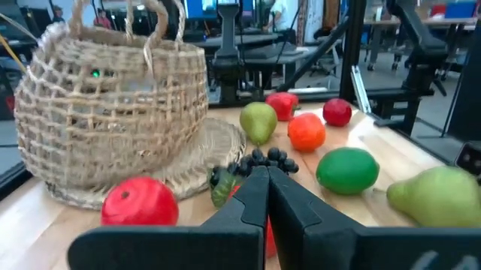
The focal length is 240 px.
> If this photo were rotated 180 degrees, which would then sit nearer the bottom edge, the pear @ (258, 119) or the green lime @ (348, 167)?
The pear.
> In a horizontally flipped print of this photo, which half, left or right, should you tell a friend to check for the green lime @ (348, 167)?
Left.
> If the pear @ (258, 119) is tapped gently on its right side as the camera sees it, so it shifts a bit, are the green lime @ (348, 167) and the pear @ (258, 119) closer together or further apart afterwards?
Further apart.
